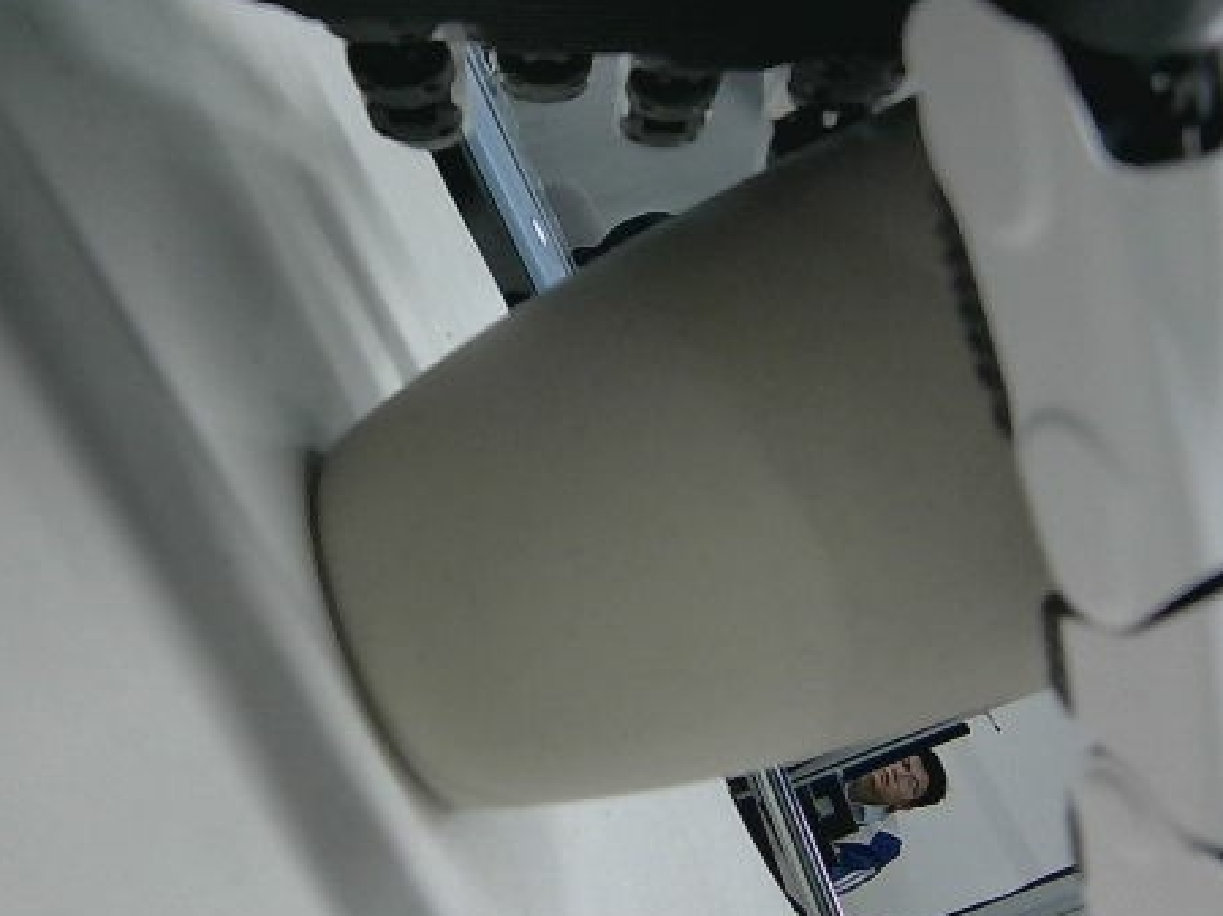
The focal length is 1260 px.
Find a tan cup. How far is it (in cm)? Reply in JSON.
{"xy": [688, 528], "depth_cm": 11.8}
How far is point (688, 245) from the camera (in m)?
0.125
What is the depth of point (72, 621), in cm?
9.8
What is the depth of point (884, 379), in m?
0.107
